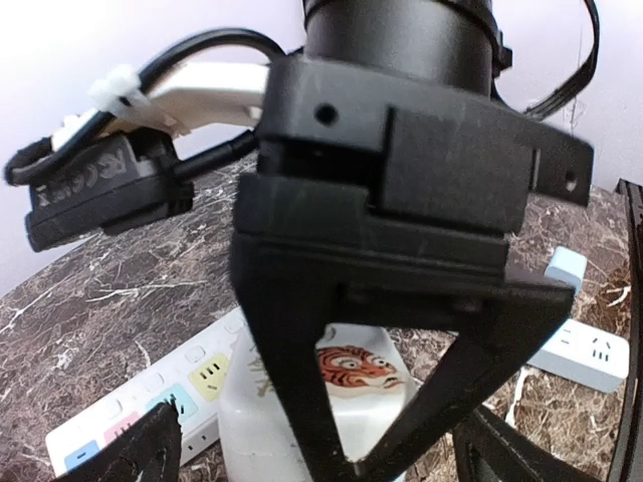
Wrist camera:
the point at (393,60) vs the point at (182,405), which is further away
Answer: The point at (182,405)
the point at (58,73) vs the point at (198,29), which is further away
Answer: The point at (198,29)
the point at (65,455) vs the point at (37,59), which is further away
Answer: The point at (37,59)
Measure how far the point at (124,62) and the point at (393,60) are from each other.
Answer: Around 588mm
How far into the scene is the point at (124,62), counting from the camera?
Answer: Around 468mm
